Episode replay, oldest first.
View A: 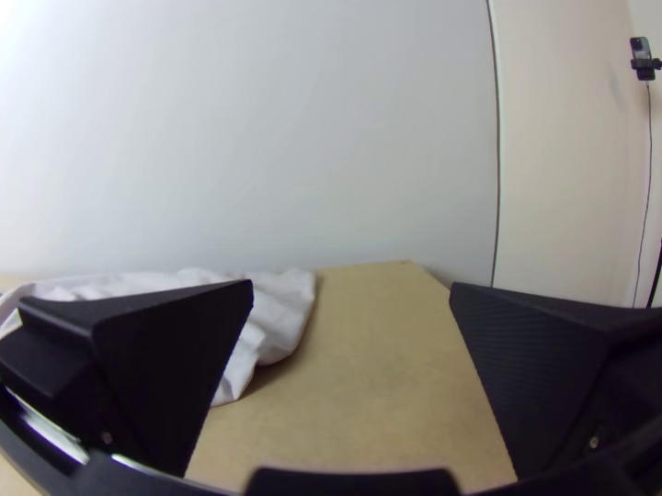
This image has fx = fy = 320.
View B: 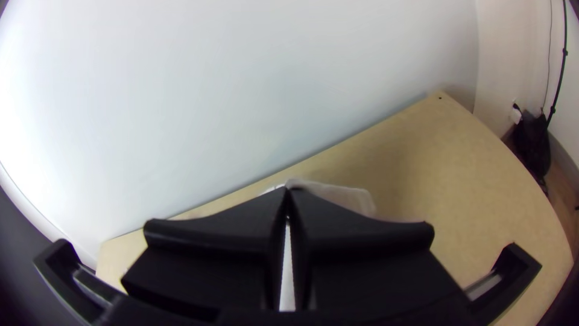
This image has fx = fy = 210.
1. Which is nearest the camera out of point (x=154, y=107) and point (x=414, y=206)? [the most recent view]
point (x=414, y=206)
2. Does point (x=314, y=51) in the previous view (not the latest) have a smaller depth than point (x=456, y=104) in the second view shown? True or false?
false
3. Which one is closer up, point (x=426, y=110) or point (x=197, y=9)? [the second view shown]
point (x=197, y=9)
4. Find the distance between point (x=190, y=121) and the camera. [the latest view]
33.0 cm
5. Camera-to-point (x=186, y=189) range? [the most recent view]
41.4 cm
